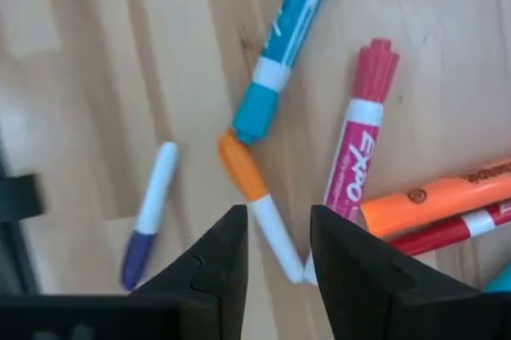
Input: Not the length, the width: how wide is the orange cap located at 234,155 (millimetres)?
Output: Looks like 14 millimetres.
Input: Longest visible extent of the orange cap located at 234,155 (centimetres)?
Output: I'd say 3.7 centimetres.
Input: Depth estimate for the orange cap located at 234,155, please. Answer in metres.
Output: Maybe 0.181 metres.
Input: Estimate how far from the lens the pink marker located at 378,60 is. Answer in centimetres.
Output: I'd estimate 16.2 centimetres.
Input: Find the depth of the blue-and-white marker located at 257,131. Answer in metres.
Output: Maybe 0.171 metres.
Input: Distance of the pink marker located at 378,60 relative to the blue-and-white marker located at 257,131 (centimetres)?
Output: I'd say 6.4 centimetres.
